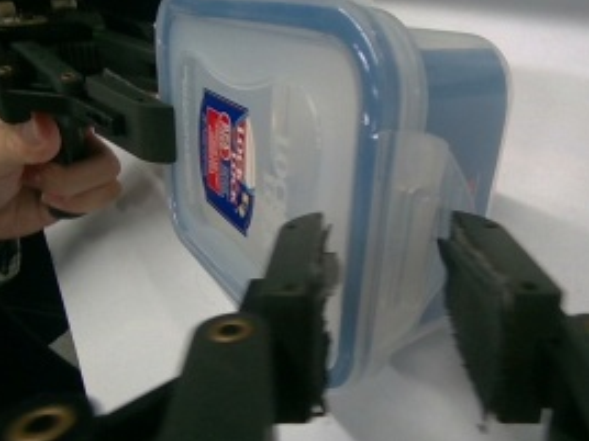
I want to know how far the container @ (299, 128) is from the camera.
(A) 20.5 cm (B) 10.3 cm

(B)

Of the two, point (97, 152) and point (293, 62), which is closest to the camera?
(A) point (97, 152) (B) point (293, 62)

(B)

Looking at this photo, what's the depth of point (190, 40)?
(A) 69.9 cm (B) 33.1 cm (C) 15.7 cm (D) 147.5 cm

(C)

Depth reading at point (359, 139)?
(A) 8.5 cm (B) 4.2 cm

(A)

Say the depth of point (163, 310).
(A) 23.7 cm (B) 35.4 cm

(A)

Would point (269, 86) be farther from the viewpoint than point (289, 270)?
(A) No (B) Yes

(B)

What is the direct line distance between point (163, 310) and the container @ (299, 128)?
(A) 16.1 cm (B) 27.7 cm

(A)

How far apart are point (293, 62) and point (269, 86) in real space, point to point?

1.5 cm

